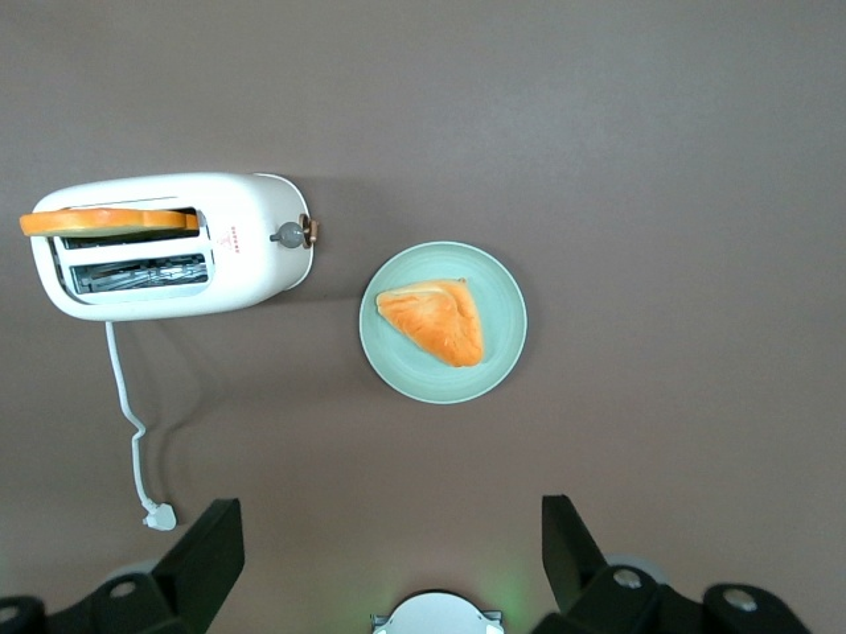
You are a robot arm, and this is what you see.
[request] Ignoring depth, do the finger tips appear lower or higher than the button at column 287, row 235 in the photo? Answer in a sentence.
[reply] In the photo, the finger tips appear lower than the button at column 287, row 235.
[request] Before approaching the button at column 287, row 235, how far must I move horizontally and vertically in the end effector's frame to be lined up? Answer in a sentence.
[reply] To center the button at column 287, row 235 on the tool axis, the gripper moves 12.3 centimeters to the left and 8.8 centimeters up.
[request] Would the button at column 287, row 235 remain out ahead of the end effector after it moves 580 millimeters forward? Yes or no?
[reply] No
